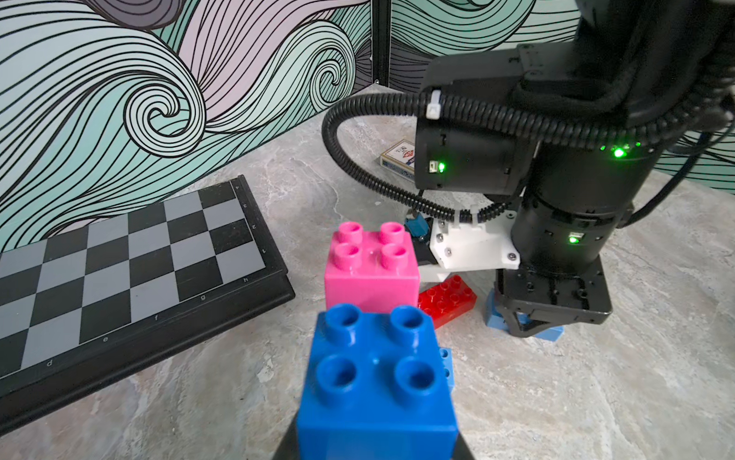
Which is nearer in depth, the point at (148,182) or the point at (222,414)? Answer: The point at (222,414)
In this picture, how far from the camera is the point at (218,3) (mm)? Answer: About 459 millimetres
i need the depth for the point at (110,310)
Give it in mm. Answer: About 281 millimetres
